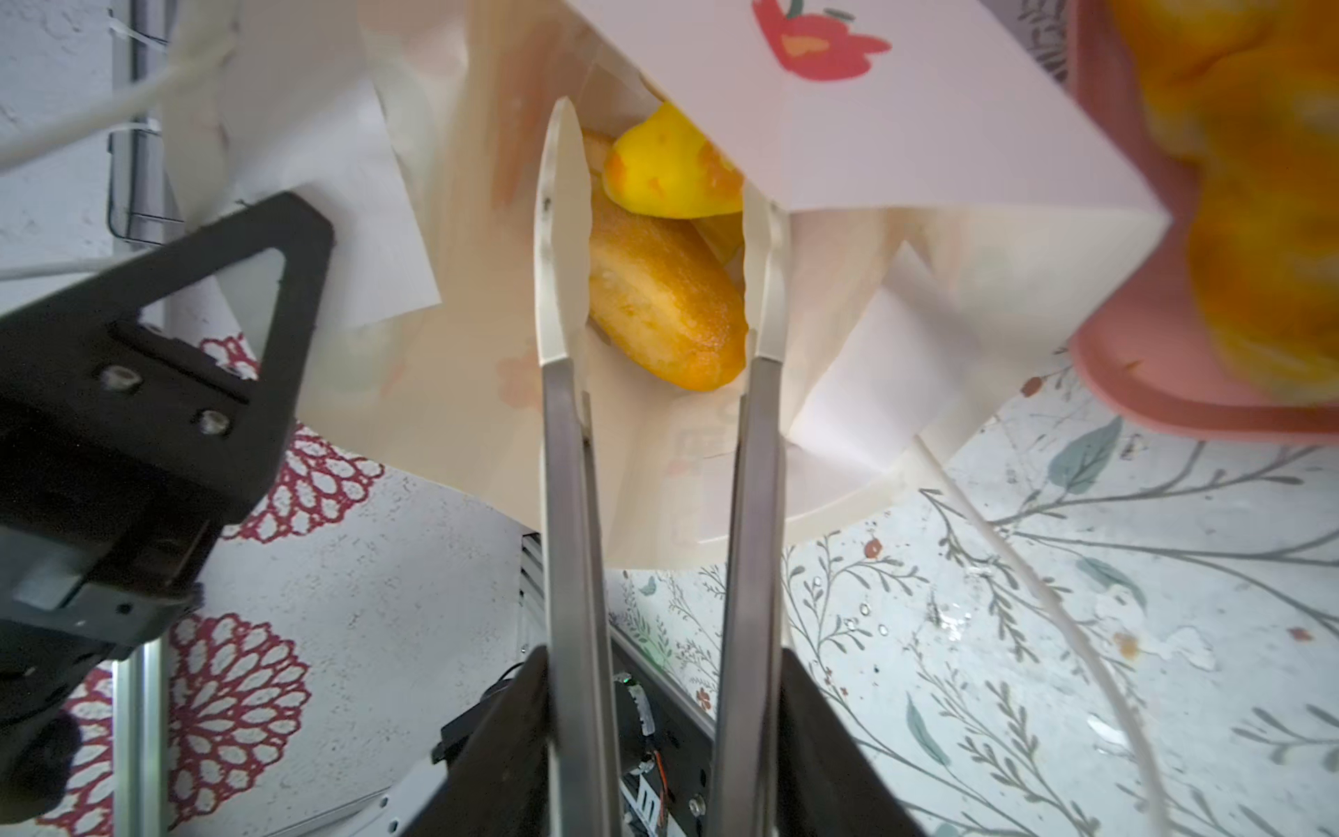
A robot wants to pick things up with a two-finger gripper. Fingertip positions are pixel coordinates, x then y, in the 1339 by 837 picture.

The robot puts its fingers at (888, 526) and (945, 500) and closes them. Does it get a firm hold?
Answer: No

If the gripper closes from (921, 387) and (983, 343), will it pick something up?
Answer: No

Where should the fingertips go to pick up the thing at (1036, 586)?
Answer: [[946, 477], [1083, 647]]

